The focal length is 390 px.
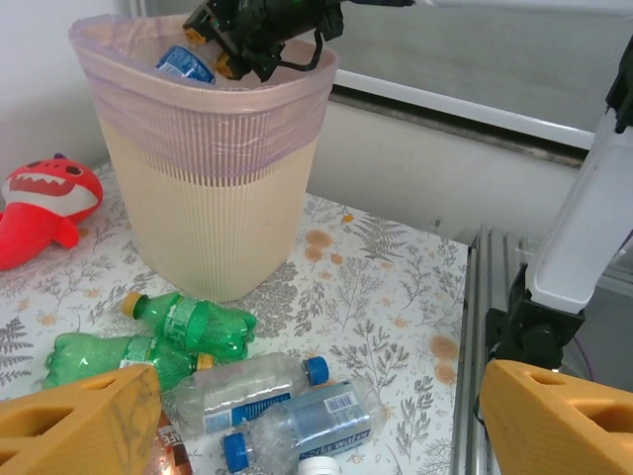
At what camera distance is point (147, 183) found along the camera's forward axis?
1.414ft

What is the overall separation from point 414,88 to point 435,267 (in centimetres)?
32.6

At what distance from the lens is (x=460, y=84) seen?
67.8 cm

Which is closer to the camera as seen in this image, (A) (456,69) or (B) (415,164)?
(A) (456,69)

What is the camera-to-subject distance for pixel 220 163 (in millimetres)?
382

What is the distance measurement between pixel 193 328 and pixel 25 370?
0.188 meters

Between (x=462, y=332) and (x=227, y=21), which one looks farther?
(x=462, y=332)

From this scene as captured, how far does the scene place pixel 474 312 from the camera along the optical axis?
591mm

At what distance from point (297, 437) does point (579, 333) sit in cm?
48.4

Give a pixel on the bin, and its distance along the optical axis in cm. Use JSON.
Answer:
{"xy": [213, 188], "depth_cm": 40.2}

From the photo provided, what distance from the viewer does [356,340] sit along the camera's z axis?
0.519 m

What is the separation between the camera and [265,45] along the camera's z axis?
1.335ft

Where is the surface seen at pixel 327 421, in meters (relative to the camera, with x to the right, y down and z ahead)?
(0.015, 0.178, 0.377)

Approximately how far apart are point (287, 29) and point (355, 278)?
0.364 m

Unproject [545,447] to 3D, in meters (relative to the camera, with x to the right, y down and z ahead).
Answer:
(0.042, 0.038, 0.069)

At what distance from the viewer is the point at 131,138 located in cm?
39.8

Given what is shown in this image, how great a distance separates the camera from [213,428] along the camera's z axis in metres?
0.380

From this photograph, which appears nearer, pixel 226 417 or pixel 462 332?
pixel 226 417
